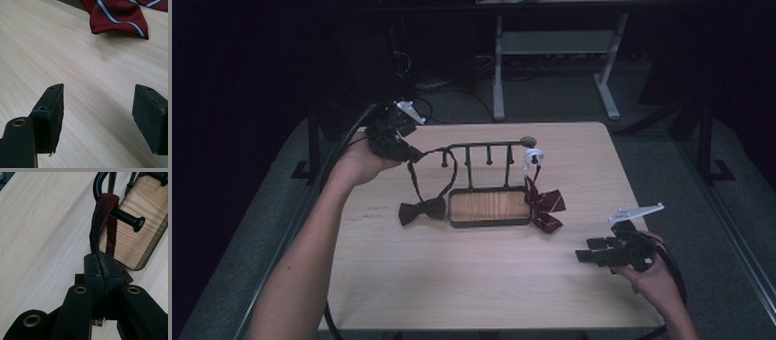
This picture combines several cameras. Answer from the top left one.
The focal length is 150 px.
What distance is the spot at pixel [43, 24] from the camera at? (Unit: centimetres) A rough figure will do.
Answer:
22
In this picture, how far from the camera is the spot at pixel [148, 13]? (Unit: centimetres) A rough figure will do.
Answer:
17
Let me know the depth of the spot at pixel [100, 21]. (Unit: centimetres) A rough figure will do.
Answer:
16
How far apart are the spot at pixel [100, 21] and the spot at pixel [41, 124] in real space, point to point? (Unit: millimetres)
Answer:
131
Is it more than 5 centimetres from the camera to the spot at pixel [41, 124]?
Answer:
Yes.
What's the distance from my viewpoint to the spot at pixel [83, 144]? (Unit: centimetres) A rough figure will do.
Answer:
14
